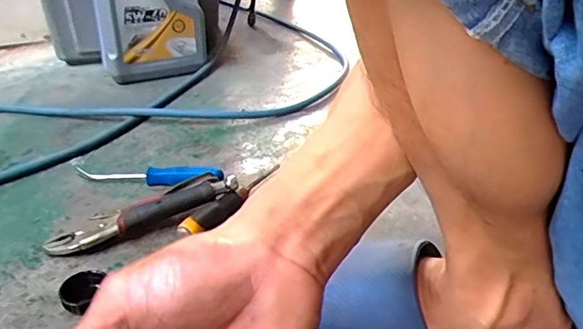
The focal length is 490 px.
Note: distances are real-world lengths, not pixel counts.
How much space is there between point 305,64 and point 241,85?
0.187 m

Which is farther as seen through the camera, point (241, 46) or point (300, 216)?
point (241, 46)

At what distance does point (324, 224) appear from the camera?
26.4 cm

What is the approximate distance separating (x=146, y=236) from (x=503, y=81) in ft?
1.513

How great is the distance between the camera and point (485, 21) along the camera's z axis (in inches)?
6.76

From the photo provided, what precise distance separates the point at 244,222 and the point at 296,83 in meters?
0.790

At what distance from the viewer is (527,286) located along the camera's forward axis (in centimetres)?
34.5

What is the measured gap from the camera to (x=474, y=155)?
0.217m

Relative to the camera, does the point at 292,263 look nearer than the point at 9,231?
Yes

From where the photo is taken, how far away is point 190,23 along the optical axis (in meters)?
0.979

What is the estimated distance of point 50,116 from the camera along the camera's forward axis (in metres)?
0.833

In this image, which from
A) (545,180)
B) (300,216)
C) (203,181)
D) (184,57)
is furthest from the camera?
(184,57)

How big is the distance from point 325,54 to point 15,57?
2.242 ft

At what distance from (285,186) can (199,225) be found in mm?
291

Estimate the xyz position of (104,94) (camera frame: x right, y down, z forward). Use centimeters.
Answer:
(-34.4, -12.8, 91.5)

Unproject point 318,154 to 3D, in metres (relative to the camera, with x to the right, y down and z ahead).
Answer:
(0.017, -0.006, 0.304)

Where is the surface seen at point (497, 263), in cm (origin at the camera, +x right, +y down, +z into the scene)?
(13.9, 6.6, 33.1)

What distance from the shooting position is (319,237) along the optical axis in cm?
25.7

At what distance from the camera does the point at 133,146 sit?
758mm

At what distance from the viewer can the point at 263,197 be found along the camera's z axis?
0.883 feet

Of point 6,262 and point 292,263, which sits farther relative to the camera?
point 6,262

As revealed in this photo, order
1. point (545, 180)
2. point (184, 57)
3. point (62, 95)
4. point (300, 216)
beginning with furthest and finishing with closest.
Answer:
point (184, 57)
point (62, 95)
point (300, 216)
point (545, 180)

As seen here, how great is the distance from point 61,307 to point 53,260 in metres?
0.068
